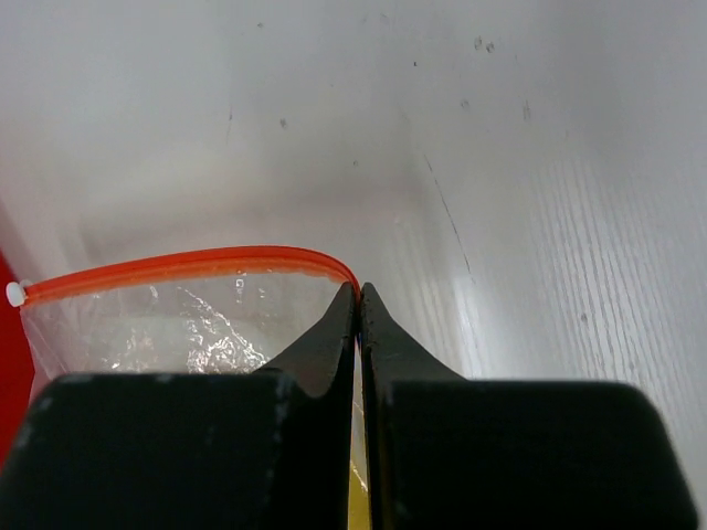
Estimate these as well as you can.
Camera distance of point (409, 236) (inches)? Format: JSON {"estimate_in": 9.3}
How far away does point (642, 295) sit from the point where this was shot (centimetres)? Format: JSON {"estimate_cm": 20.5}
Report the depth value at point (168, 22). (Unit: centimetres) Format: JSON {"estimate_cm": 26.1}
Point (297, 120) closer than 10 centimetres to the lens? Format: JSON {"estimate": false}
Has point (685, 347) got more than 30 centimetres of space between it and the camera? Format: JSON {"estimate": false}
